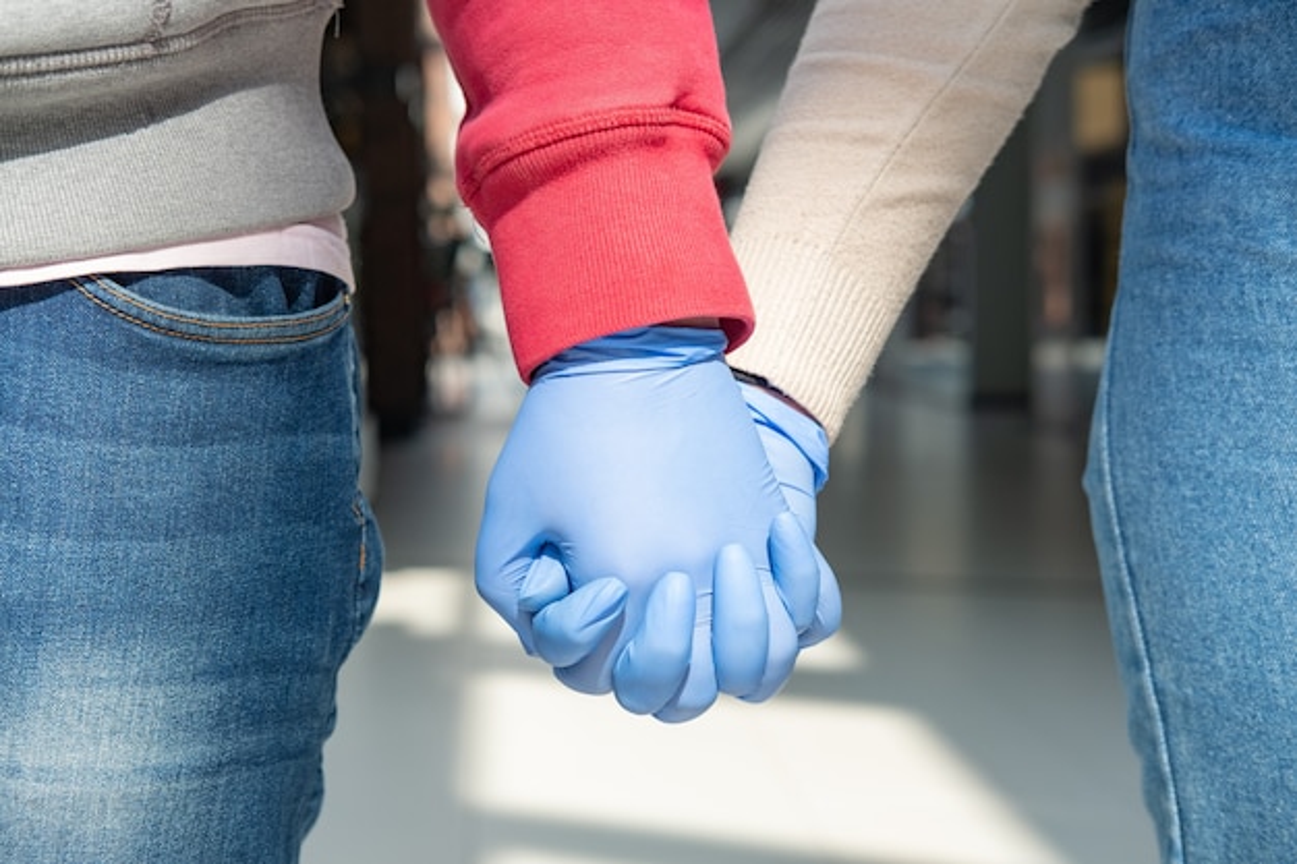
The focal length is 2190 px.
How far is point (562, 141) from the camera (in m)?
0.76
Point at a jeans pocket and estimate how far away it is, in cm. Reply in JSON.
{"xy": [224, 303], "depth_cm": 81.4}
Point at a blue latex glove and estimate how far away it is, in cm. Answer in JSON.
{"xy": [647, 527], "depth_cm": 76.3}
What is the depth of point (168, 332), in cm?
80.3
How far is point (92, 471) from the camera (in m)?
0.80
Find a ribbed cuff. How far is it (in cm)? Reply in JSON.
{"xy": [612, 243], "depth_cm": 76.1}
